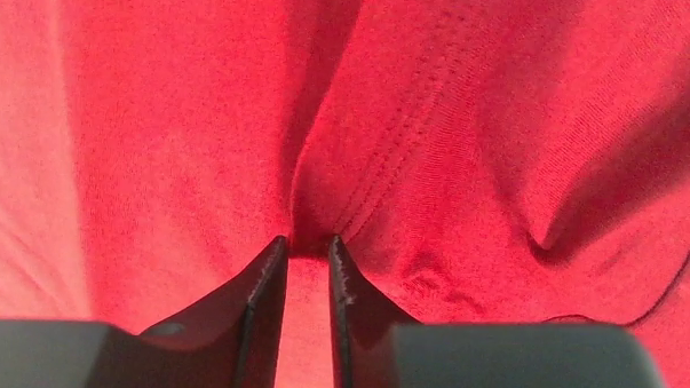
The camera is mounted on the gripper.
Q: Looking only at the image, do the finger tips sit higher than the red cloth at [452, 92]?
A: no
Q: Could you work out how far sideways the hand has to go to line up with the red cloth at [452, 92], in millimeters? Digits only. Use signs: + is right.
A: +41
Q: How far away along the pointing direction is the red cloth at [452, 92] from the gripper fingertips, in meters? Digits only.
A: 0.018
